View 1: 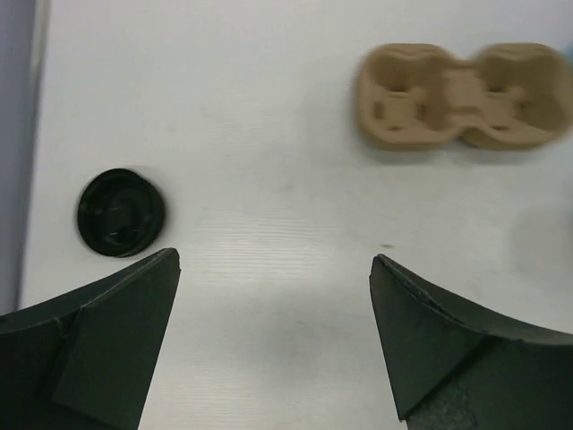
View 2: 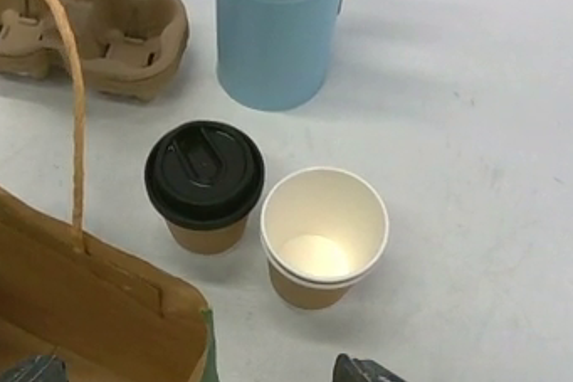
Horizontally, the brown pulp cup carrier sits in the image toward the left.
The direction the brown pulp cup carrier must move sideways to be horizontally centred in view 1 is left.
